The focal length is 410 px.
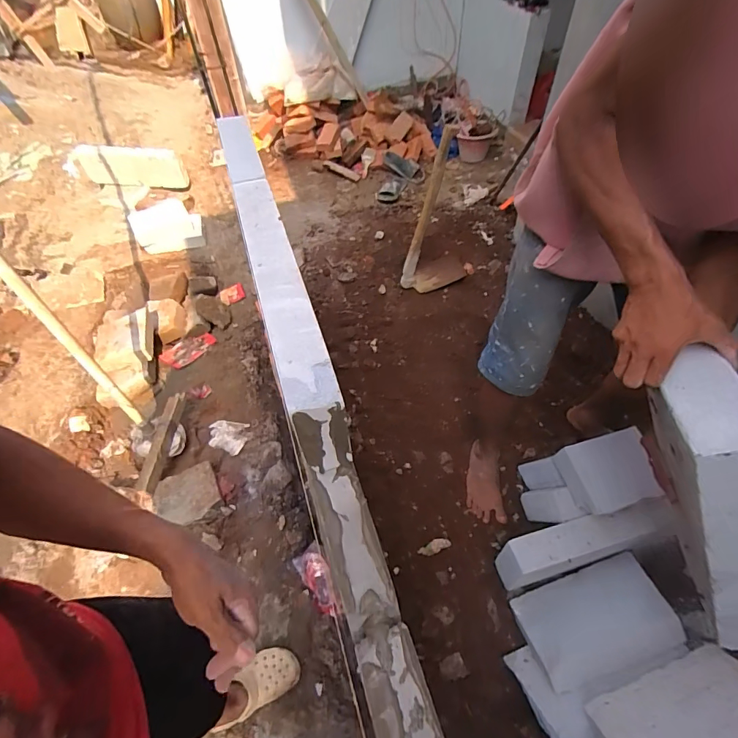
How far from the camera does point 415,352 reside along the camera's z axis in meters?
1.52

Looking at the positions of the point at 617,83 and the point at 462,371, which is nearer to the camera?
the point at 617,83

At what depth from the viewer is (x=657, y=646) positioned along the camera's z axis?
2.721 ft

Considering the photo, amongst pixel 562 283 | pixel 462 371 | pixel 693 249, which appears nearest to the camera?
pixel 693 249

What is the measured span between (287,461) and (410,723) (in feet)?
3.25

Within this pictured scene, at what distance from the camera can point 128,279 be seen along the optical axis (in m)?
1.96

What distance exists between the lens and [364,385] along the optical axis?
146.7 centimetres

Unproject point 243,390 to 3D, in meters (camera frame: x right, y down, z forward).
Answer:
(-0.496, 0.089, 1.647)

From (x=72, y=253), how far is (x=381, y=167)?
1624 mm

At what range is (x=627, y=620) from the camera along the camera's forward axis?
0.89 meters

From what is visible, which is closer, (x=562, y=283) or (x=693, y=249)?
(x=693, y=249)

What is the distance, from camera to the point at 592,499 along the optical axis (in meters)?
0.95

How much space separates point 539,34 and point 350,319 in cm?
158.7

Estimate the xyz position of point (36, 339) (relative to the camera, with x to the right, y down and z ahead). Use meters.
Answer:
(-1.341, -0.116, 1.680)

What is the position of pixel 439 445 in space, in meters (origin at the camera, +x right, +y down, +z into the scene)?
(0.219, 0.240, 1.282)

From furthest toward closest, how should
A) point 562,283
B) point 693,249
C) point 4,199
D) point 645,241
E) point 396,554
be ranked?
point 4,199, point 396,554, point 562,283, point 693,249, point 645,241

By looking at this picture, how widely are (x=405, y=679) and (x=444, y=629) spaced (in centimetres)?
60.1

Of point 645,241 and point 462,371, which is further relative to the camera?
point 462,371

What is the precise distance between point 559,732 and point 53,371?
193.0 centimetres

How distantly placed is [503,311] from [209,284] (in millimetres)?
1513

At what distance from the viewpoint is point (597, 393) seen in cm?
129.2

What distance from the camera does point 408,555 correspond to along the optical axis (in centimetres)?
113.6

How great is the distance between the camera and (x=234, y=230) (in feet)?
6.80
